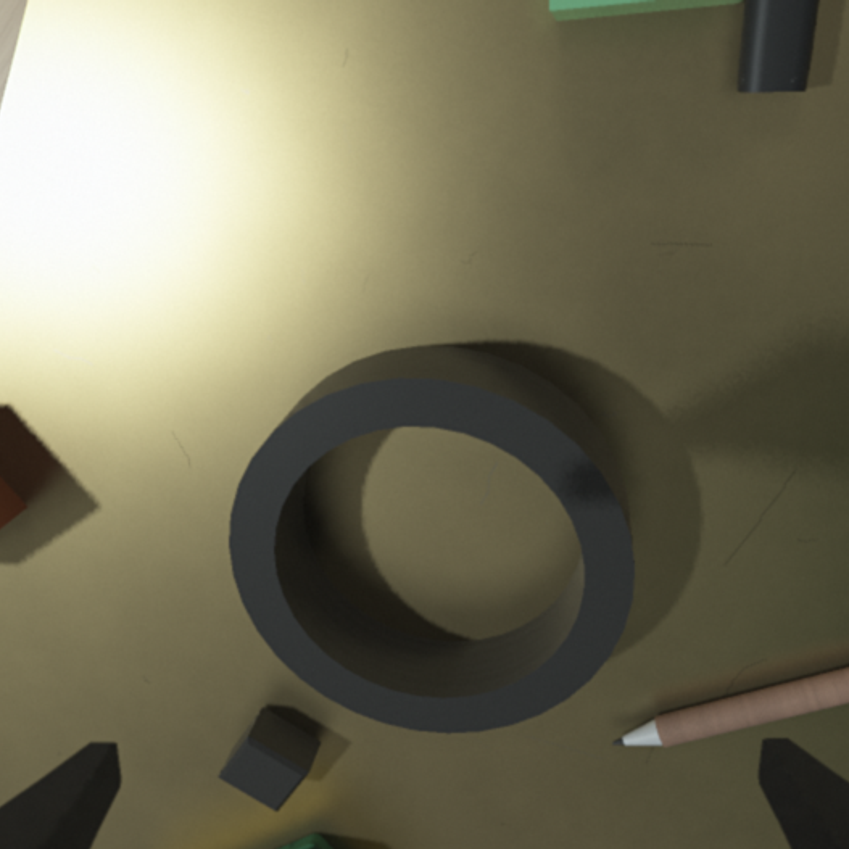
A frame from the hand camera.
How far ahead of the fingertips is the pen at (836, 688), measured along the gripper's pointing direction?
8.7 centimetres

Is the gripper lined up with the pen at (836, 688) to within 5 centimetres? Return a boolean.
False

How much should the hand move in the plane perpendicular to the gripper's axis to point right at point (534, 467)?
2.1 centimetres right; 1.9 centimetres up

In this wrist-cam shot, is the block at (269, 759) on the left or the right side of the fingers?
Left

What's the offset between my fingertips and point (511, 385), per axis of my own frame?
1.6 centimetres right; 3.6 centimetres up; 8.3 centimetres forward

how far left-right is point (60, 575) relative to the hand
11.3 centimetres left

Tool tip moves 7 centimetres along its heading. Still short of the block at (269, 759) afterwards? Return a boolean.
True

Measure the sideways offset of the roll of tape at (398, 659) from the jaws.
1.2 centimetres left

